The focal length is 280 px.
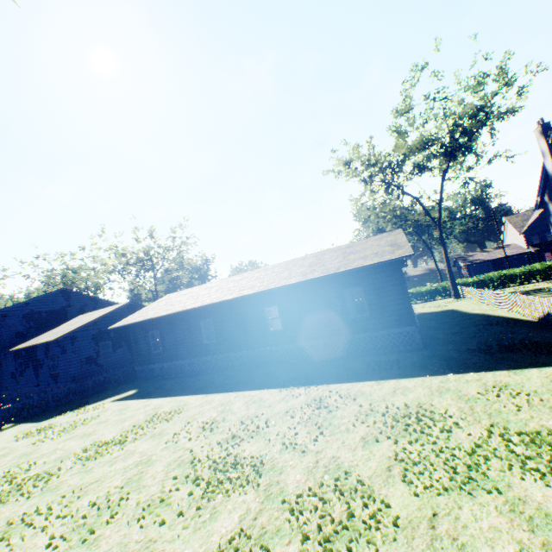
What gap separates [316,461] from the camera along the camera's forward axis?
239 inches

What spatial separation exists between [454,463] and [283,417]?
496cm

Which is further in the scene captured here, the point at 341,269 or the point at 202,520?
the point at 341,269

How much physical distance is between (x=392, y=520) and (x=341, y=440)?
8.72ft

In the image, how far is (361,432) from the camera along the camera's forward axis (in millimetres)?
6859

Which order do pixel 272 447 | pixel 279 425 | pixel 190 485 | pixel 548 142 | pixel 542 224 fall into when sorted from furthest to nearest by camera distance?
pixel 542 224
pixel 548 142
pixel 279 425
pixel 272 447
pixel 190 485

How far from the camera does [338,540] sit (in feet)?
13.0

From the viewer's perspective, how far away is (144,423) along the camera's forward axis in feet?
36.7

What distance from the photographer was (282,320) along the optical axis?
16.5 m

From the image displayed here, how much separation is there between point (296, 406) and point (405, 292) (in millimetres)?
8083

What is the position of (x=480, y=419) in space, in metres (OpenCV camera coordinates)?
(4.68, 3.28, 6.31)

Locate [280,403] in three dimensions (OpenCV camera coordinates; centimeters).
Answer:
(17, 466, 1010)

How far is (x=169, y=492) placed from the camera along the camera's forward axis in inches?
238

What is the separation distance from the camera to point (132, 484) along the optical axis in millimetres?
6754

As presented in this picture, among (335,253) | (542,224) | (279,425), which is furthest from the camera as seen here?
(542,224)

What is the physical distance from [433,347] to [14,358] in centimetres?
3287

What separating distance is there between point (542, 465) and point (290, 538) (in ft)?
14.1

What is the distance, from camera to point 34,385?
22984mm

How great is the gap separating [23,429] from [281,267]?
55.8ft

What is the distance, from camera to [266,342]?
55.5 feet

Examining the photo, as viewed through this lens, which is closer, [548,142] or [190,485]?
[190,485]

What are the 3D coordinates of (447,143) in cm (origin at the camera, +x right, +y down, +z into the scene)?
(1793, -1387, 2891)
